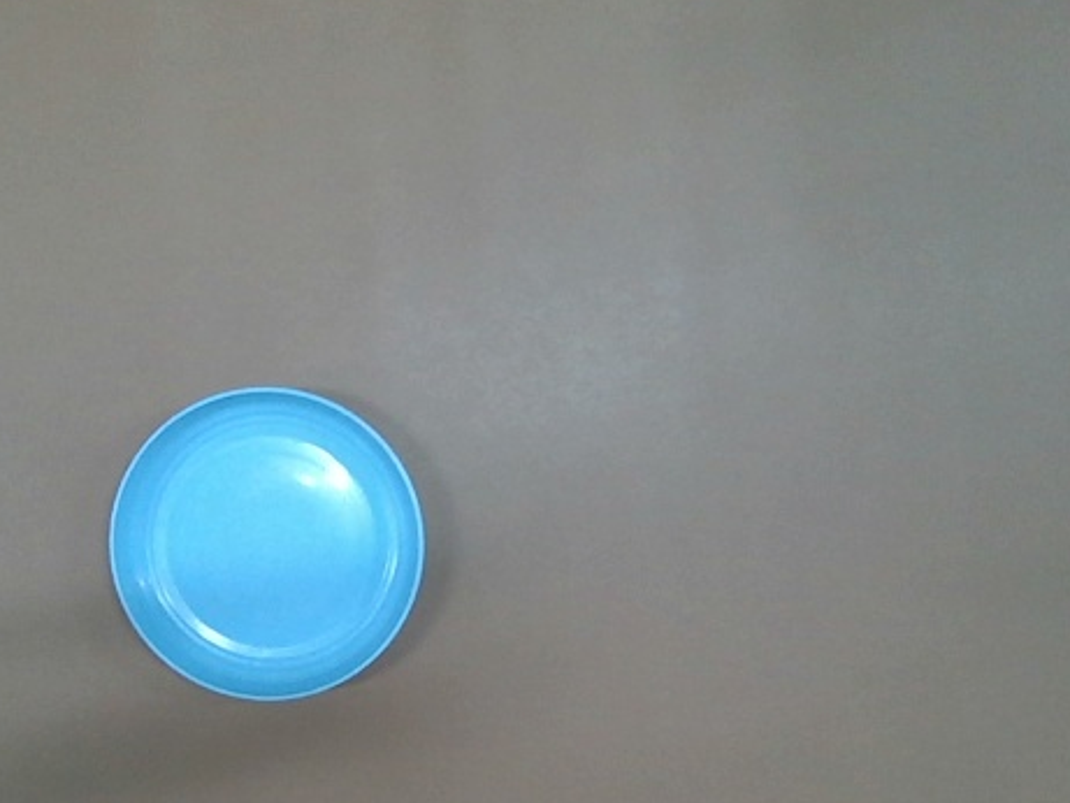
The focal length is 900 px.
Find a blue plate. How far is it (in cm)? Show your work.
Pixel: (265, 527)
Edges: (112, 544), (423, 544)
Size in pixels = 423 − 112 = 311 px
Physical size ≈ 19.6 cm
Distance from the camera = focal length × physical size ÷ size in pixels = 900 × 19.6 ÷ 311 = 56.7 cm
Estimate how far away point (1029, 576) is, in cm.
59.1
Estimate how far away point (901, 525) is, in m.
0.588
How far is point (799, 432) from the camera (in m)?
0.583
